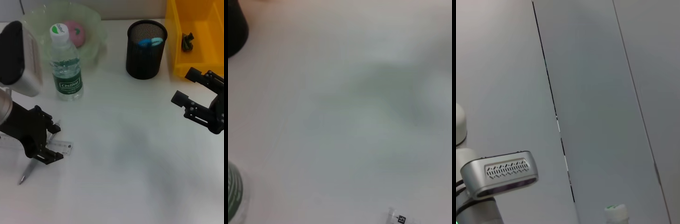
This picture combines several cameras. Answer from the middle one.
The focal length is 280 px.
How far back from the lens is the surface at <349, 12>? In millimeters, please.
342
Checking: how far is the surface at <383, 53> from my camera right now? In millimeters, please.
311
Between the surface at <443, 85> and the surface at <412, 51>, what's the distance? In millimeters, please.
52
Please report the distance between the lens and the surface at <438, 142>. In millimeters, please.
259
the depth at the surface at <443, 85>? In millimeters, please.
289
I'm wondering how far the surface at <438, 142> is from the surface at <433, 27>. In millimeters, please.
144
depth of the surface at <274, 112>
In millimeters, please.
277
Where along the depth axis is the surface at <433, 27>, counting from the camera? In millimeters, please.
329
